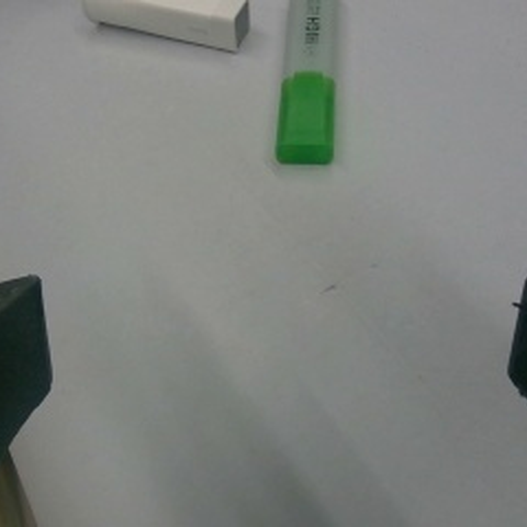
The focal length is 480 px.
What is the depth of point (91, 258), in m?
0.187
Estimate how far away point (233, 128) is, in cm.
21.5
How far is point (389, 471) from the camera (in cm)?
13.8
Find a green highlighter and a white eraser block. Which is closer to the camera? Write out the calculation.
Green highlighter: at (306, 102), depth: about 20.0 cm
White eraser block: at (209, 23), depth: about 23.2 cm
Depths: 20.0 < 23.2
Closer: green highlighter
